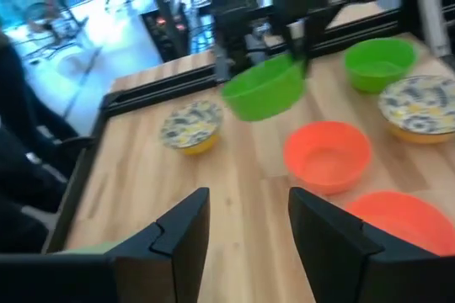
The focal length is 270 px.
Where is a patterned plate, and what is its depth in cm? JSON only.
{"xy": [193, 122], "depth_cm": 55.7}
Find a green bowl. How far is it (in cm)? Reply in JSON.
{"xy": [380, 59], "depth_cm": 52.7}
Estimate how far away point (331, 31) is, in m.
0.625
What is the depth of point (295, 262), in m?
0.350
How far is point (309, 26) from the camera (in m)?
0.306
